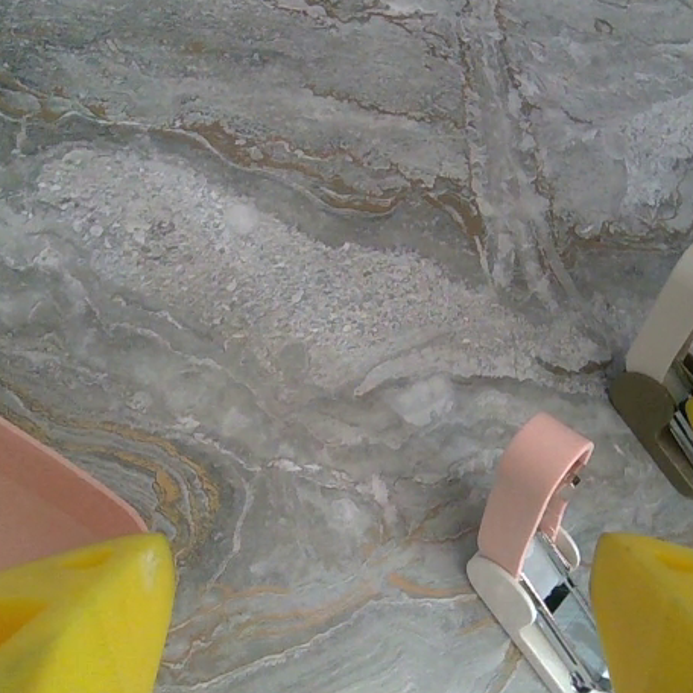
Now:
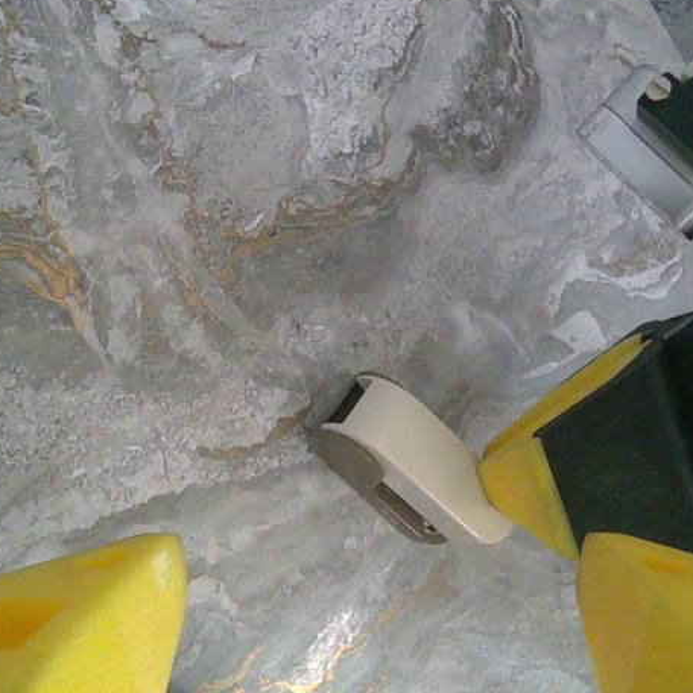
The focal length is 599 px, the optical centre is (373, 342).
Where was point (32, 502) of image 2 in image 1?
[438, 347]
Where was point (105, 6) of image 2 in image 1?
[515, 84]
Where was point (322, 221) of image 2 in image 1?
[630, 243]
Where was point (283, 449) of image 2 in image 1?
[589, 382]
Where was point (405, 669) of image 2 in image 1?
hidden
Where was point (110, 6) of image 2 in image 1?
[517, 85]
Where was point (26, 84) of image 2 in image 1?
[470, 115]
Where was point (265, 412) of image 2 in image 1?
[580, 352]
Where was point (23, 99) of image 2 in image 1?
[467, 123]
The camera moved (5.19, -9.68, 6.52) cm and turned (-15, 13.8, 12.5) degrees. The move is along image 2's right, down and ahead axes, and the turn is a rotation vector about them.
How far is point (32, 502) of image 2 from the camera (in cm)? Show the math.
Same point in image 1: (438, 347)
Lens distortion: small
Without the rotation = (438, 347) rotated by (15, -13.8, -12.5) degrees = (275, 188)
Shift in y = 188 − 502 = -314 px
Pixels from centre = 188 − 342 = -154 px
Depth = (focal length × move down − pixels from centre × move ahead) ÷ shift = (599 × (-9.68) − (-154) × 6.52) ÷ (-314) = (-5798.32 − (-1004.08)) ÷ (-314) = -4794.24 ÷ (-314) = 15.3 cm
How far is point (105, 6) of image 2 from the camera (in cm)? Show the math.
Same point in image 1: (515, 84)
Lens distortion: small
Without the rotation = (515, 84) rotated by (15, -13.8, -12.5) degrees = (293, -137)
Shift in x = 293 − 105 = 188 px
Pixels from centre = 293 − 373 = -80 px
Depth = (focal length × move right − pixels from centre × move ahead) ÷ shift = (599 × 5.19 − (-80) × 6.52) ÷ 188 = (3108.81 − (-521.6)) ÷ 188 = 3630.41 ÷ 188 = 19.3 cm
